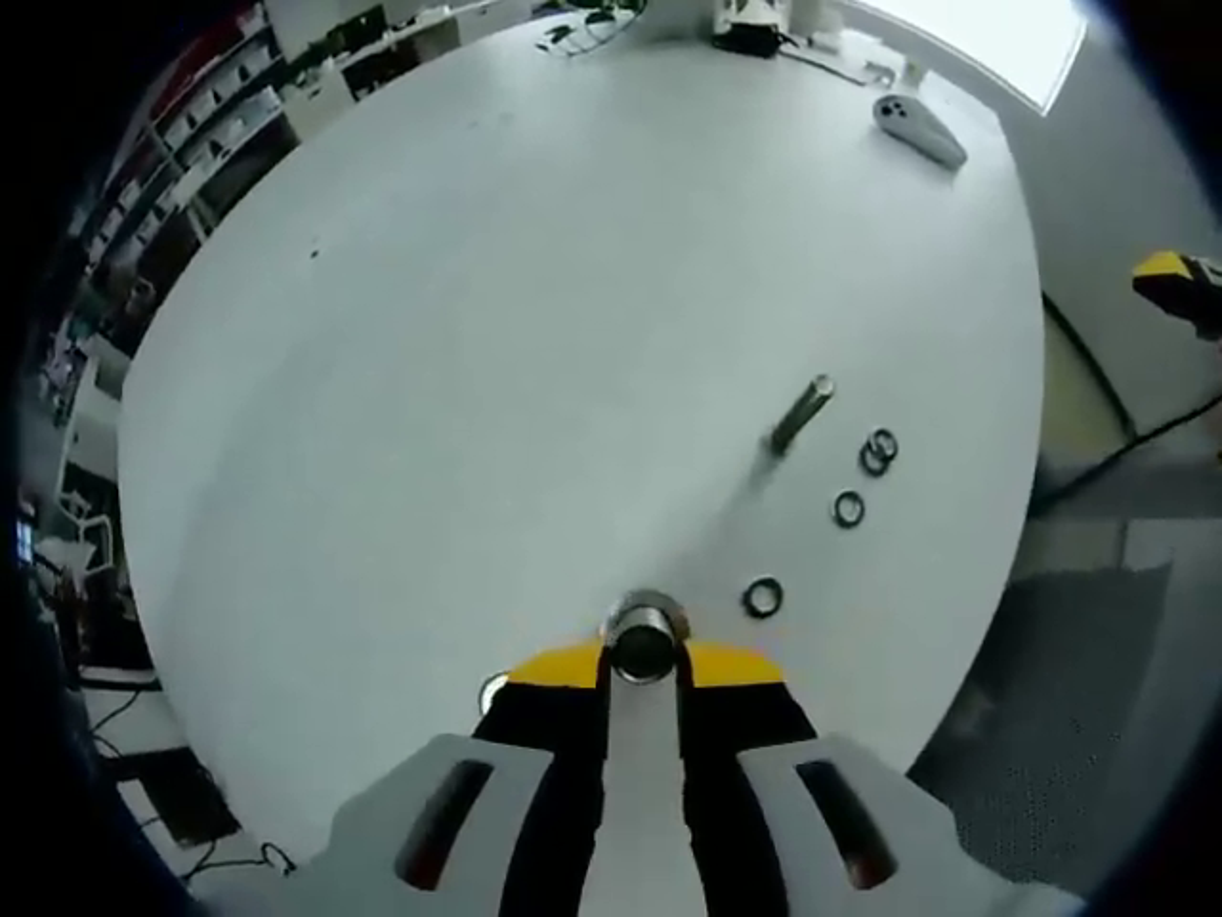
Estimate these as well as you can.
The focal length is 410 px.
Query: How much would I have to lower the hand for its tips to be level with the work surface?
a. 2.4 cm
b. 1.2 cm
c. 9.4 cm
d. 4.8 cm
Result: d
